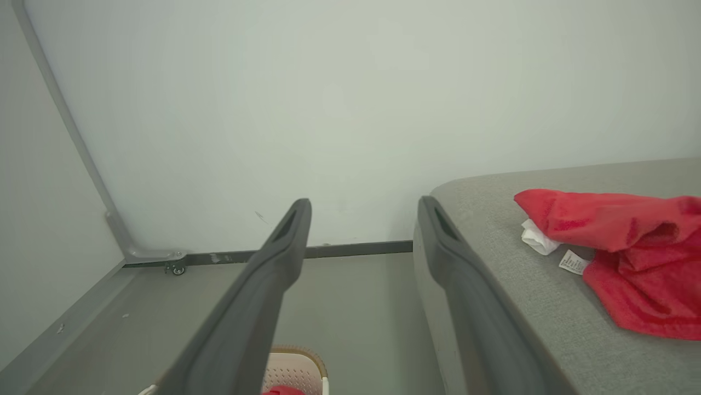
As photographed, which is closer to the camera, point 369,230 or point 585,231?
point 585,231

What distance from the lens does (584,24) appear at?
0.584m

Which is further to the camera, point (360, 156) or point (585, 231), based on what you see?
point (360, 156)

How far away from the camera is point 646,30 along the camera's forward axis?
57.5 cm

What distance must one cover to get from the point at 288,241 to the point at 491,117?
0.779 m

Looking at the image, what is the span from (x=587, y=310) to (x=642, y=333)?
44 millimetres

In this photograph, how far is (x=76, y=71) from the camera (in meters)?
0.711

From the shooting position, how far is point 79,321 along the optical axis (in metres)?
0.760

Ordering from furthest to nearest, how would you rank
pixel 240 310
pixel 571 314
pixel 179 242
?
1. pixel 179 242
2. pixel 571 314
3. pixel 240 310

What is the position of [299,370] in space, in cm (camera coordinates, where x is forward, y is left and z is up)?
(51.8, 10.1, -29.2)

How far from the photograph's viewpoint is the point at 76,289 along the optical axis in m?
0.752

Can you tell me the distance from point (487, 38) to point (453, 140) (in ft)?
0.795

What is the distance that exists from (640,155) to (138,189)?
59.82 inches

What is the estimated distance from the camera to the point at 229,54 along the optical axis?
0.677 meters

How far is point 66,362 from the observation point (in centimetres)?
67.6

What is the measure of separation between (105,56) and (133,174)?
13.26 inches

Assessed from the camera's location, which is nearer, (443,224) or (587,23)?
(443,224)

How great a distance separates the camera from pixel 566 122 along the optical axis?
2.283 feet

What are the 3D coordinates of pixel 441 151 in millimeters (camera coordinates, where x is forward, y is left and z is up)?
(762, -254, 189)

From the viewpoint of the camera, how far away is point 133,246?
0.945 metres

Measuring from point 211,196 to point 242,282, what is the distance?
0.911 meters

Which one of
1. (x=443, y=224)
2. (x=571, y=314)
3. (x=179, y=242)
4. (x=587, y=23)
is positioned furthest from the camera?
(x=179, y=242)

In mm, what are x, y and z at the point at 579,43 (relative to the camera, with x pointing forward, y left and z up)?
(605, -532, 408)
